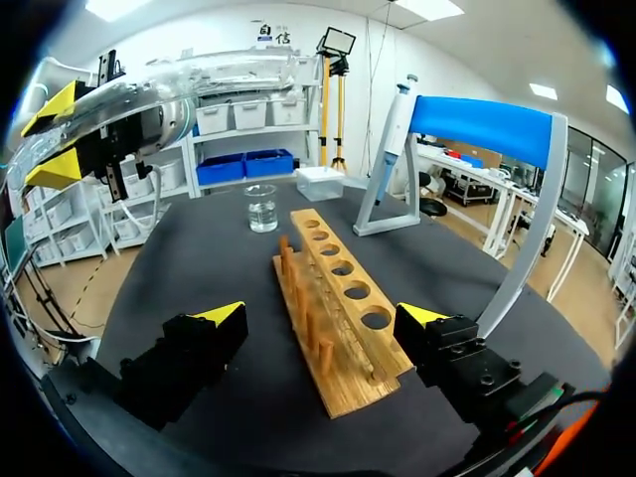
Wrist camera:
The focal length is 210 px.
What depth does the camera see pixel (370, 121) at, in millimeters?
Around 2330 mm.
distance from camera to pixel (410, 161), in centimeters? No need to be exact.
Around 37 cm.
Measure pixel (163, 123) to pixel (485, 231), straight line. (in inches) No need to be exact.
Around 94 in.
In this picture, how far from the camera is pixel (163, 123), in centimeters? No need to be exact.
17 cm, roughly.
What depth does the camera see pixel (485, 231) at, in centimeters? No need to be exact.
Maybe 166 cm.
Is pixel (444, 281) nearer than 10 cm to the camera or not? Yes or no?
no
